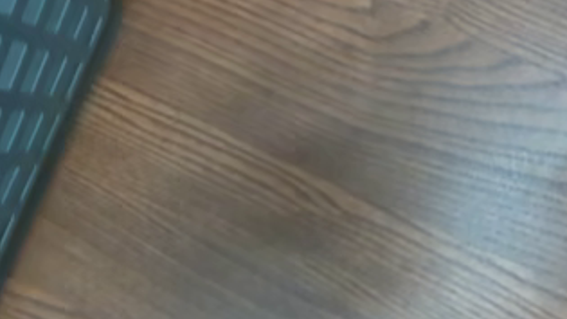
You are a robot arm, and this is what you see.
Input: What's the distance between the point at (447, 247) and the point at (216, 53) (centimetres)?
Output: 20.2
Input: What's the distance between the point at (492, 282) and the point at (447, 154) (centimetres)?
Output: 8.7
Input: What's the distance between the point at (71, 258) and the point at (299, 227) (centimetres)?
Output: 17.0
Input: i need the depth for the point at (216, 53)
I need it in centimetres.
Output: 40.7
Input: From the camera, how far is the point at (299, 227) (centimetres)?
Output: 39.3
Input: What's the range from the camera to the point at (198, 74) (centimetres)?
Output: 40.8
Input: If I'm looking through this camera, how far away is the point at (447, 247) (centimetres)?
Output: 37.5
